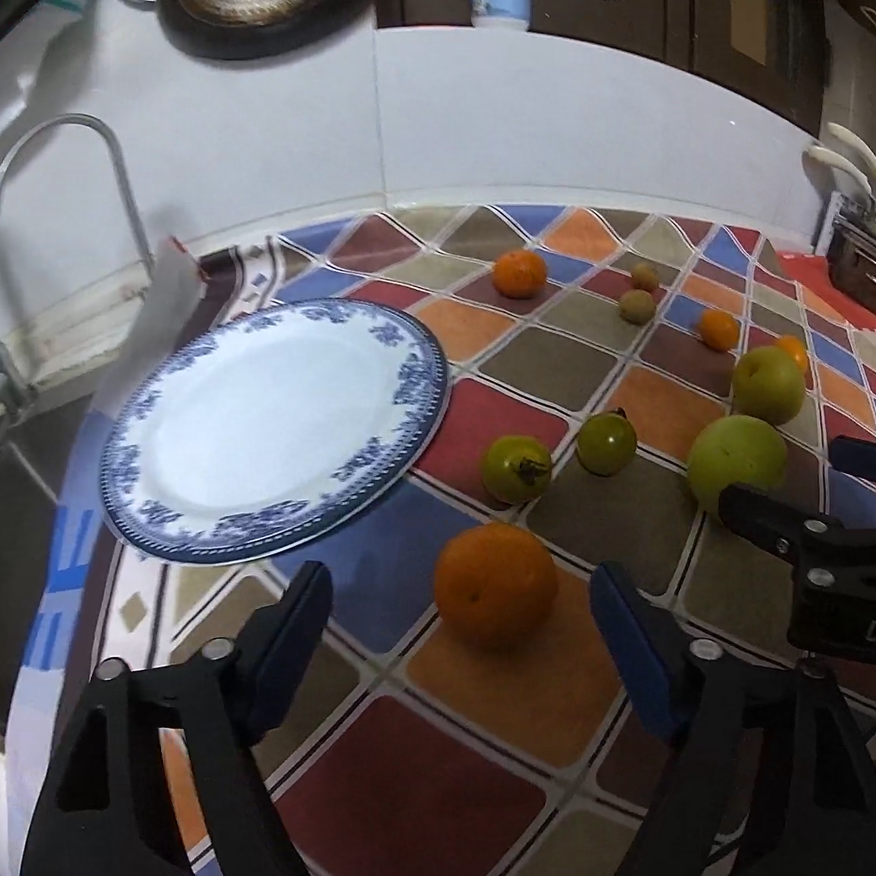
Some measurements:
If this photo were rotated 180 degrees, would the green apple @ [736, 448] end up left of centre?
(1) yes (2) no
(1)
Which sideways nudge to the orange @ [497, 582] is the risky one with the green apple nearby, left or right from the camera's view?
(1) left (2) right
(2)
